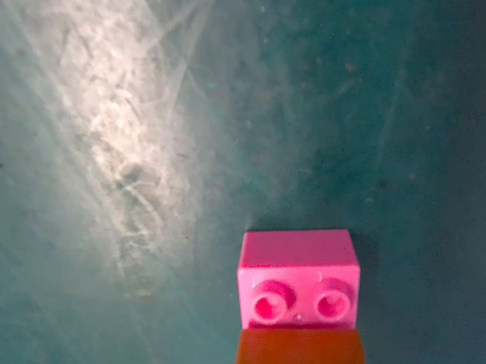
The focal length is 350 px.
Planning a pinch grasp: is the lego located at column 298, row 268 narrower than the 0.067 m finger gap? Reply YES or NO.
YES

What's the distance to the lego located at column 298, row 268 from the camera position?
0.089 m

